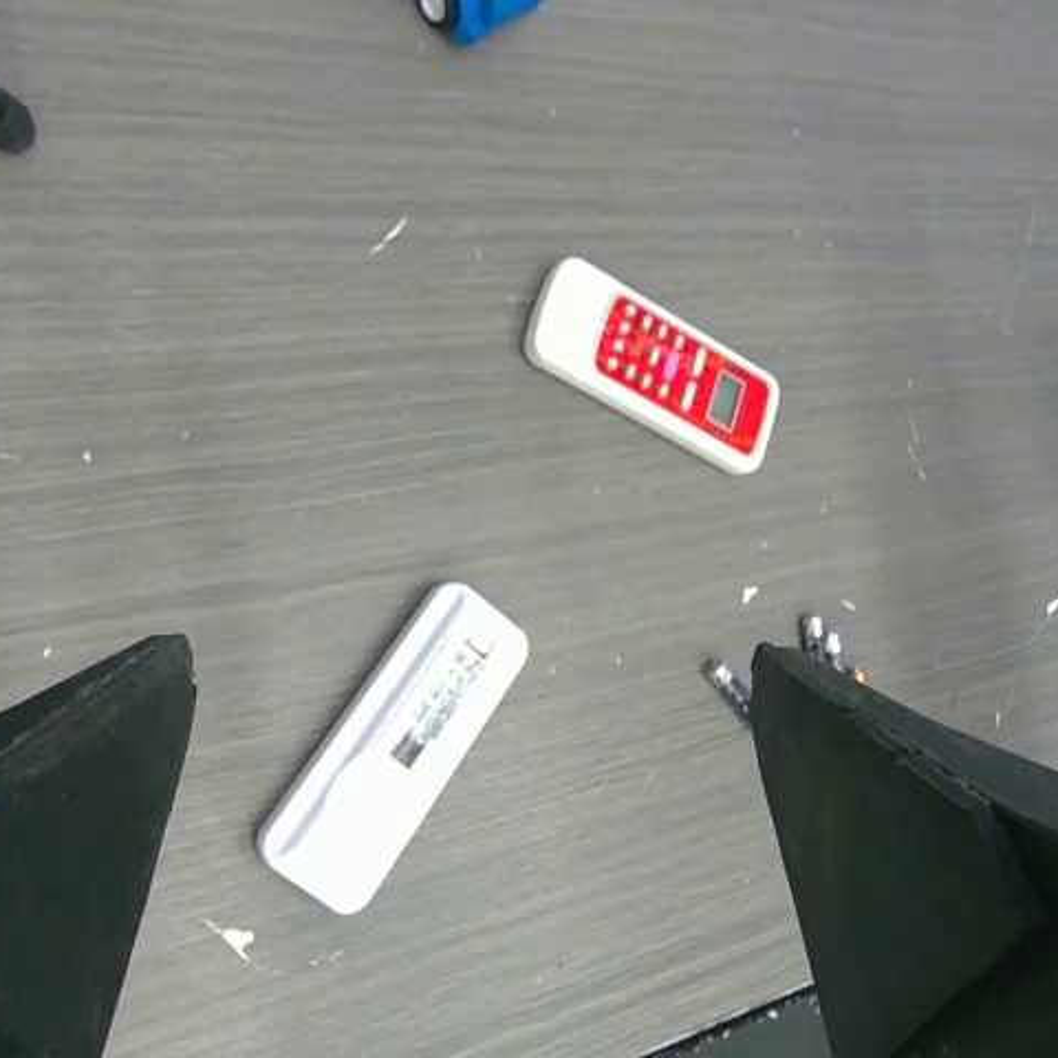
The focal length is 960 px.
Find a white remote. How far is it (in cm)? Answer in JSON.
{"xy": [395, 743], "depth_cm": 36.6}
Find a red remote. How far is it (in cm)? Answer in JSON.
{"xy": [651, 395], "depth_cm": 44.4}
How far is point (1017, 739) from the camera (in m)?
0.54
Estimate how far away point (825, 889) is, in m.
0.11
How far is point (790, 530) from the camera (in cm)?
48.9
